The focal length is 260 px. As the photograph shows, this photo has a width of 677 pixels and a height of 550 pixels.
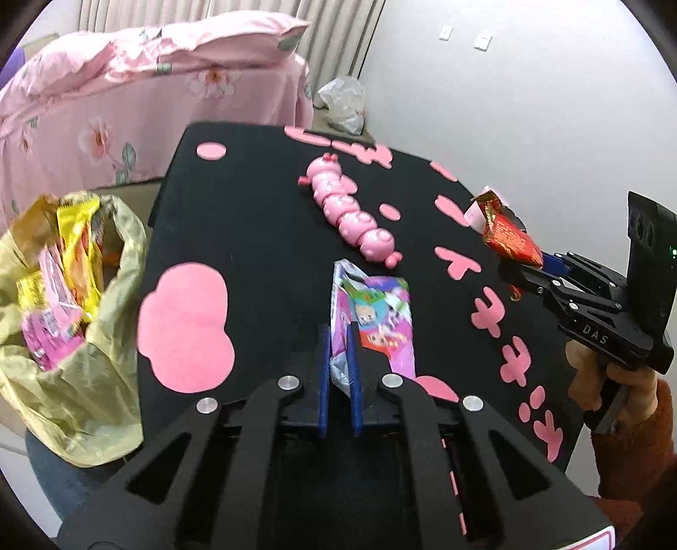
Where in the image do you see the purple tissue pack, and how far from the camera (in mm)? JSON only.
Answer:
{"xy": [372, 322], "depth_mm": 154}

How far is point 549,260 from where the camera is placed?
167 millimetres

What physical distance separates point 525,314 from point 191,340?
1.193 ft

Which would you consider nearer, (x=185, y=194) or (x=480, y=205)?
(x=480, y=205)

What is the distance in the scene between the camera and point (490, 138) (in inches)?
30.56

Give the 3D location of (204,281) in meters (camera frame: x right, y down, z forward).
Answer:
(-0.090, 0.007, 0.162)

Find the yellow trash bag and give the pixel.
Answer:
[90,339]

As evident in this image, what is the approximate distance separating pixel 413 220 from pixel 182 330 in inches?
10.97

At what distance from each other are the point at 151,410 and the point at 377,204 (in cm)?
29.8

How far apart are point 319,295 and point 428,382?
0.337ft

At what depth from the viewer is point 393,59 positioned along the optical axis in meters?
1.311

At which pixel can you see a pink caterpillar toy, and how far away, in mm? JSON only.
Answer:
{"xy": [351, 216], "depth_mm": 228}

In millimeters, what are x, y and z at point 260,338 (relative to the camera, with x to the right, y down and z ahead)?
(-46, 42, 151)

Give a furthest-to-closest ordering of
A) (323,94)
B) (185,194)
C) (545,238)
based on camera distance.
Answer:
(323,94) → (545,238) → (185,194)

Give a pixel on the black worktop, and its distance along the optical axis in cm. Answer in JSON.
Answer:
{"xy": [262, 220], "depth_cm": 22.0}

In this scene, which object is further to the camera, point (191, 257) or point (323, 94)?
point (323, 94)

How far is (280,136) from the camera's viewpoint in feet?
1.156

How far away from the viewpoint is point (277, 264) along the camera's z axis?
19.3 cm

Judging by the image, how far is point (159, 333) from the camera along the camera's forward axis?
127mm

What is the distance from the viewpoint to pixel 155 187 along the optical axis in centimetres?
50.8

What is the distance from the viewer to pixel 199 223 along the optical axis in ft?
0.636
